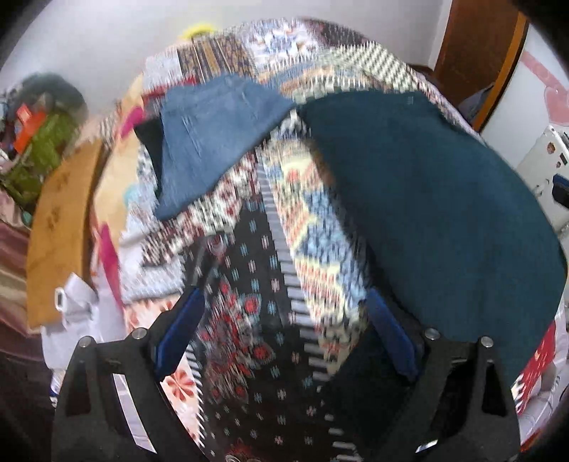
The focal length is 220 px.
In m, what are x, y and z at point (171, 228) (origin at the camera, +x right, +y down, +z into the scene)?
(-0.157, -0.001, 0.272)

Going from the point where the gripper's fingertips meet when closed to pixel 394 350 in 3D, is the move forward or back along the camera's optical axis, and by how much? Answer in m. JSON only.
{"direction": "back", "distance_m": 0.059}

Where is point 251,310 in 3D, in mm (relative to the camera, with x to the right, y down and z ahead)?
(-24, 58, 148)

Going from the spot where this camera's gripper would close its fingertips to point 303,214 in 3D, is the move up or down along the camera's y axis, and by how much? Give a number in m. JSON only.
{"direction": "up", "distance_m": 0.047}

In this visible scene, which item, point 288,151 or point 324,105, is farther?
point 288,151

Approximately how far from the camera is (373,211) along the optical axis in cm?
14.3

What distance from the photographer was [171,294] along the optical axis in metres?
0.218

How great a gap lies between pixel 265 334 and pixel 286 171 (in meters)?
0.153

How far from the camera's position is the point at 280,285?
15.0 cm

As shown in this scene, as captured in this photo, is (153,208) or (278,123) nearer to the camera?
(278,123)

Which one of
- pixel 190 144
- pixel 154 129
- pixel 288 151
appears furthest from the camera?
pixel 154 129

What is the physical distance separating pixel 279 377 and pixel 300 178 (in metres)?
0.168

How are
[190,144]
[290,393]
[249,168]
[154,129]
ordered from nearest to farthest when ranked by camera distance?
[290,393], [249,168], [190,144], [154,129]

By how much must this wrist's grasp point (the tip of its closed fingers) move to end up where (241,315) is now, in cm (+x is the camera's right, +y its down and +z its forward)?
(-3.2, 2.9, 2.0)

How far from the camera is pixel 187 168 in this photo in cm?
29.0

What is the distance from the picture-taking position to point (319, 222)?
0.554ft

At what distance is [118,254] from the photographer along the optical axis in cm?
24.4

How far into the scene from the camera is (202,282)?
206 mm

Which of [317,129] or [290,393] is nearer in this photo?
[290,393]

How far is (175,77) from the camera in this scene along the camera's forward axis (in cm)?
40.9

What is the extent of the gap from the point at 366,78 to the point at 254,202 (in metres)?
0.326

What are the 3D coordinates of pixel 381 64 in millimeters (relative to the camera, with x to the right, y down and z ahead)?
(240, -410, 389)

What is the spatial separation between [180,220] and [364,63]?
54.1cm

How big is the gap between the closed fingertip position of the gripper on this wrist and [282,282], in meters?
0.020

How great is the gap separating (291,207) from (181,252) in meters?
0.154

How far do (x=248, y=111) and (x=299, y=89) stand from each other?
88mm

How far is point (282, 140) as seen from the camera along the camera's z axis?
24.1 cm
